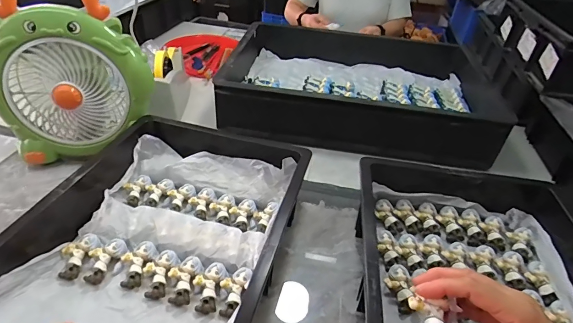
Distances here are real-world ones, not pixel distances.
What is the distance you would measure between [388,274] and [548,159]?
368 mm

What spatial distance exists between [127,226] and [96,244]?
1.79 inches

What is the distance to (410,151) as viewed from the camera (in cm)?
70.5

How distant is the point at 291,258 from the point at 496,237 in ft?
0.988

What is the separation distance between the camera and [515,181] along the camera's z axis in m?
0.533

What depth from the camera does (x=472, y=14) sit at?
135.4cm

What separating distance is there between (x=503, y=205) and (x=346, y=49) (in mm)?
538

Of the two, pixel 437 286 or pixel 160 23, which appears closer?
pixel 437 286

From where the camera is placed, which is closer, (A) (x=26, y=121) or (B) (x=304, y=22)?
(A) (x=26, y=121)

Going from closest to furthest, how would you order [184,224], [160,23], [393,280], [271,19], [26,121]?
[393,280], [184,224], [26,121], [160,23], [271,19]

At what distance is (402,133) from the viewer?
686 millimetres

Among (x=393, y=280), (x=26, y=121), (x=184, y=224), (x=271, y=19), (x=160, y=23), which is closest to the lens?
(x=393, y=280)

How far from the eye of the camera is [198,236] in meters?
0.511

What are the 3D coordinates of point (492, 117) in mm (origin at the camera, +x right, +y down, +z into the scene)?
(357, -76, 625)

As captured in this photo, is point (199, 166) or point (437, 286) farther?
point (199, 166)

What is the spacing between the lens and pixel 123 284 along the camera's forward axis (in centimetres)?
46.5

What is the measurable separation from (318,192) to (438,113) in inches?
9.71

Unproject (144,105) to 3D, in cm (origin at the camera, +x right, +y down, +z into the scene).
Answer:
(-25.0, -9.9, 63.3)

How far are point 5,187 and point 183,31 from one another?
2.478 feet

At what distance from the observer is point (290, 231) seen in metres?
0.565

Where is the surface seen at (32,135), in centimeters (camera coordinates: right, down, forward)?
(-43.6, -4.4, 61.8)

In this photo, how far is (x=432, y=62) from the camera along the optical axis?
2.800 ft

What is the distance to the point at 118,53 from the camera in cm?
58.4
